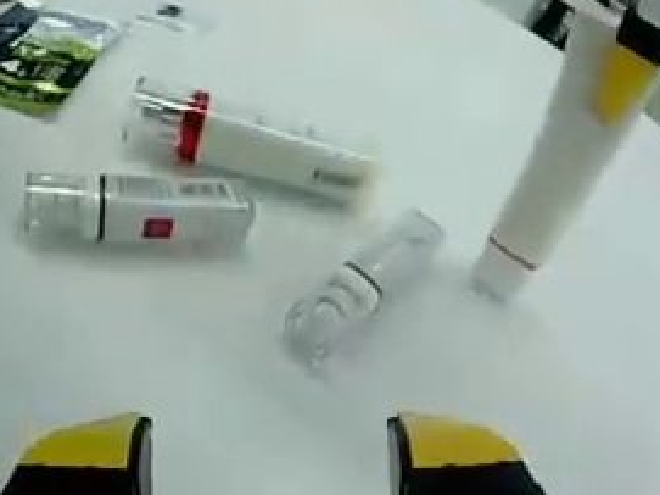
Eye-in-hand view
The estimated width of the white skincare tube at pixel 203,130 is 4 centimetres.
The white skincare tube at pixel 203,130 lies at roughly 32 centimetres from the camera.
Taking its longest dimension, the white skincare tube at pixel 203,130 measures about 16 centimetres.
